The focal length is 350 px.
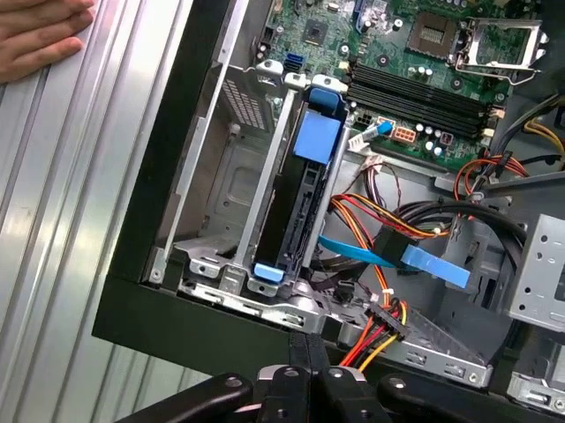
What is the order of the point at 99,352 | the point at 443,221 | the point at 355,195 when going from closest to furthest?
the point at 355,195 < the point at 443,221 < the point at 99,352

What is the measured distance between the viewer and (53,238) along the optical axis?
36.5 cm

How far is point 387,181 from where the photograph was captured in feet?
1.145

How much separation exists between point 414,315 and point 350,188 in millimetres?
134

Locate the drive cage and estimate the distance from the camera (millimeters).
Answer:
(231,175), 357 millimeters

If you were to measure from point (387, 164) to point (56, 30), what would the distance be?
35.6 centimetres

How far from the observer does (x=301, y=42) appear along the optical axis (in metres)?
0.341

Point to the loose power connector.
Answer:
[385,319]

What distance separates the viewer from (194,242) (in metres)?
0.240

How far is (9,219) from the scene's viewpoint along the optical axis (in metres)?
0.365

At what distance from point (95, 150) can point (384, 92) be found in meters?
0.301

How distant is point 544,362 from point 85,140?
42.8 cm

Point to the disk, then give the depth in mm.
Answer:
(309,190), 205 mm

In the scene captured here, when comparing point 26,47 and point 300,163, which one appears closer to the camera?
point 300,163

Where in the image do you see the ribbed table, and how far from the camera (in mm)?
[62, 221], 365 mm

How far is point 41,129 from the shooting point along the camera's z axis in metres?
0.365

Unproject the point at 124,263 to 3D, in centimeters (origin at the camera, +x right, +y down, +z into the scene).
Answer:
(-8.5, 2.5, 18.6)

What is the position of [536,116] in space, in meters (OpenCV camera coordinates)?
(0.233, -0.091, 0.317)

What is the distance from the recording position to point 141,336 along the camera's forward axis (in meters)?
0.187

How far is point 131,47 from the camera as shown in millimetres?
363

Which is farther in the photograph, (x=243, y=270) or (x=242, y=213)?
(x=242, y=213)
